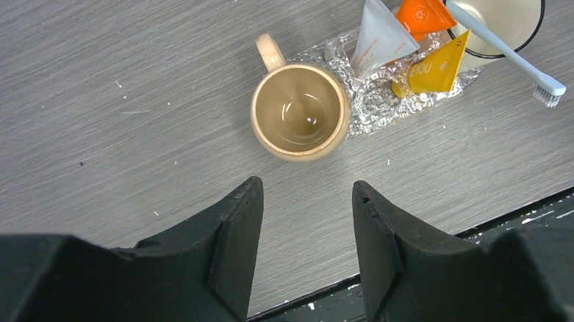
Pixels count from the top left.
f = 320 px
Prompt: In this picture, the whitish tube is left of the gripper or right? Answer in a sentence.
Response: From the hand's current position, the whitish tube is to the right.

Prompt: Say the depth of the orange toothpaste located at x=425, y=17. Answer in a sentence.
Response: The orange toothpaste located at x=425, y=17 appears at a camera distance of 245 millimeters.

Prompt: How far are the gripper fingertips from the toothbrush? Answer in a sentence.
Response: Right now, the toothbrush is 203 millimeters from the gripper tips.

Prompt: right shift needed to reach the orange toothpaste located at x=425, y=17?
Response: Yep.

Prompt: What's the depth to the whitish tube? Answer in a sentence.
Response: From the viewpoint of this photo, the whitish tube is 233 millimeters away.

